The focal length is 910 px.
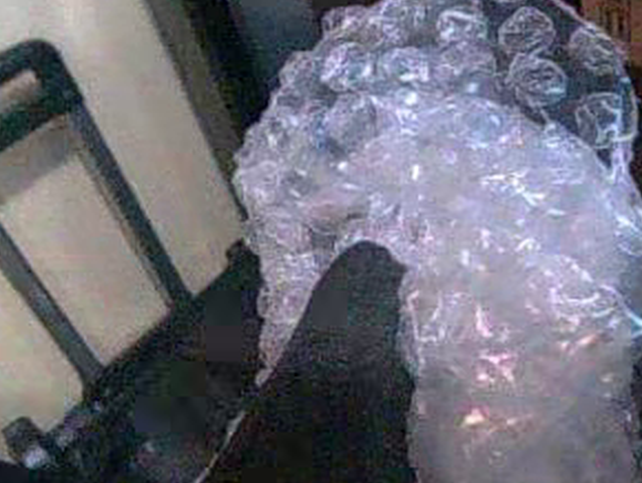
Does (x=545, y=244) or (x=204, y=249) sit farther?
(x=204, y=249)

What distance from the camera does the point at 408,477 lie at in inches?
2.72

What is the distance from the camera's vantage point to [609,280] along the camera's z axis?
8.1 centimetres

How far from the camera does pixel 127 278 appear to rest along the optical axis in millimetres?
963

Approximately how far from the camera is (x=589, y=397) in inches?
3.01

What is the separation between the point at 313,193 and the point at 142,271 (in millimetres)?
883

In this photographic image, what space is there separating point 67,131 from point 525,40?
31.57 inches

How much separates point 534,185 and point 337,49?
4.3 cm

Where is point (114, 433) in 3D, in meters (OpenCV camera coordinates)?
(-0.200, 0.187, 0.907)

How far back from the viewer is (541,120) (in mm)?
100

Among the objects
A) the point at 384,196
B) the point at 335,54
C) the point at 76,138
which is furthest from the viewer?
the point at 76,138

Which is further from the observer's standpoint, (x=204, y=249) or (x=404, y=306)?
(x=204, y=249)

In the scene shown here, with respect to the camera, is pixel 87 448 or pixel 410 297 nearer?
pixel 410 297

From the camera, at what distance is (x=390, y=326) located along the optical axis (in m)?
0.080

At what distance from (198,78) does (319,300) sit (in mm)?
833

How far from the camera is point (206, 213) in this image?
1.002 m

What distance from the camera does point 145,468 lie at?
89.1 centimetres

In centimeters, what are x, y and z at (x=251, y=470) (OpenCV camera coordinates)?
(-0.5, 1.7, 6.6)

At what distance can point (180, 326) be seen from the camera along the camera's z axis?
79.5 cm

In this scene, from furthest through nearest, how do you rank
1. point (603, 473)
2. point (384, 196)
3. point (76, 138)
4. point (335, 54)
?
point (76, 138) → point (335, 54) → point (384, 196) → point (603, 473)

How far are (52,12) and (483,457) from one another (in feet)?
2.707

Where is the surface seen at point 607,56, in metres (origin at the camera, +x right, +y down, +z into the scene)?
(0.037, -0.024, 0.110)
